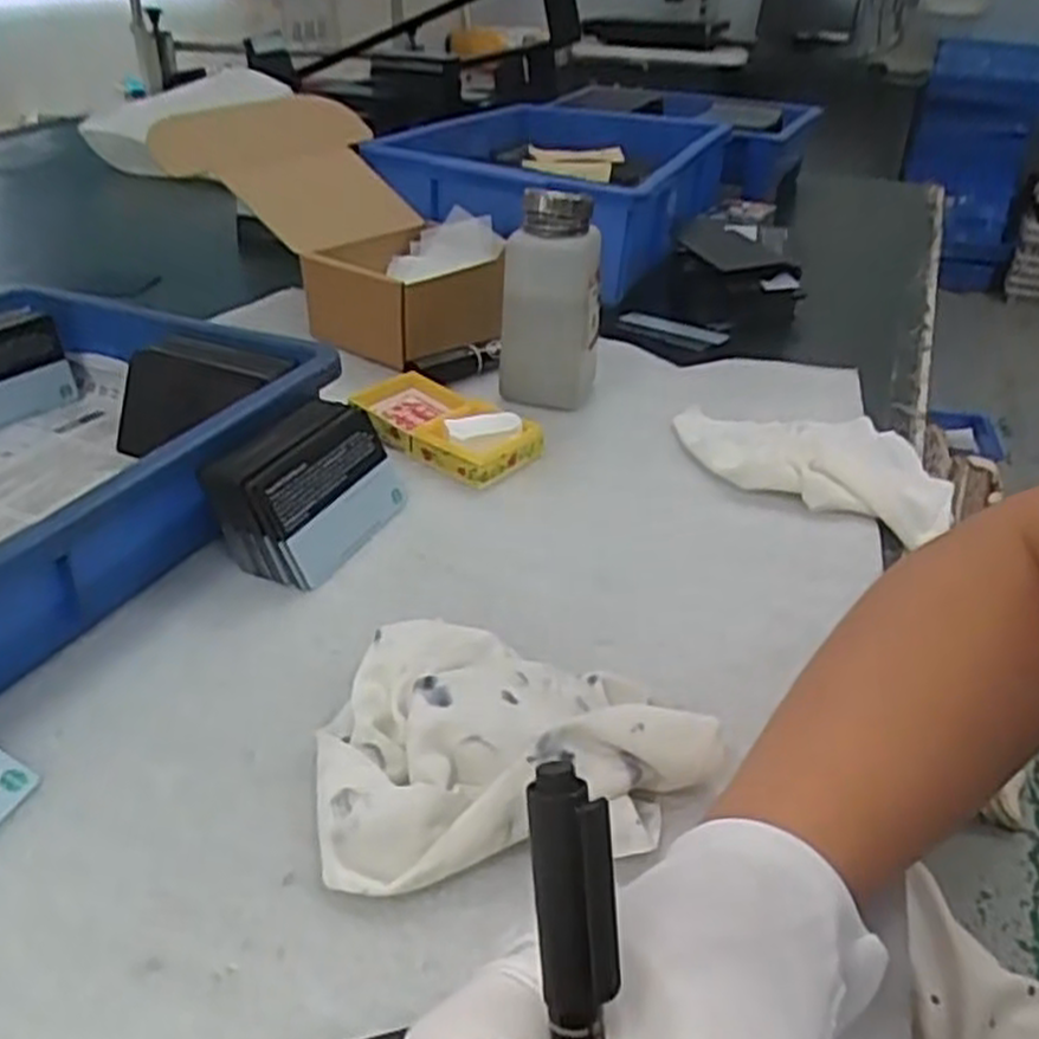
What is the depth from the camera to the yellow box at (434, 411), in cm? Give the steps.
Opposite edges: (357, 392), (528, 464)
True span parallel to the image plane ≈ 10.7 cm
Apparent span = √((528 - 357)² + (464 - 392)²) = 186 px
Focal length ≈ 920 px
Distance from the camera = focal length · true span / apparent span = 920 · 10.7 / 186 = 52.9 cm
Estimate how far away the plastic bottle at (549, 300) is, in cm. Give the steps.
Opposite edges: (556, 191), (546, 407)
True span parallel to the image plane ≈ 13.0 cm
Apparent span = √((556 - 546)² + (407 - 191)²) = 216 px
Distance from the camera = focal length · true span / apparent span = 920 · 13.0 / 216 = 55.4 cm
